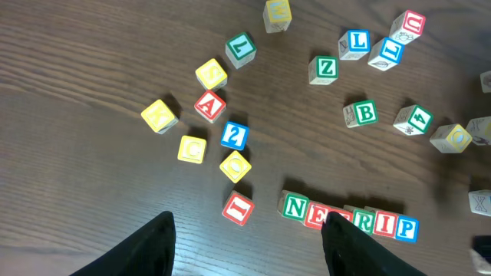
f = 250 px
Q1. What gripper opening do I need for the yellow-faced block located at x=235, y=167 (centimeters)? Round it.
A1. 3 cm.

Q2. Distance, the yellow-faced block located at x=235, y=167 to the cube located at x=413, y=121 (centimeters)? Round it.
A2. 25 cm.

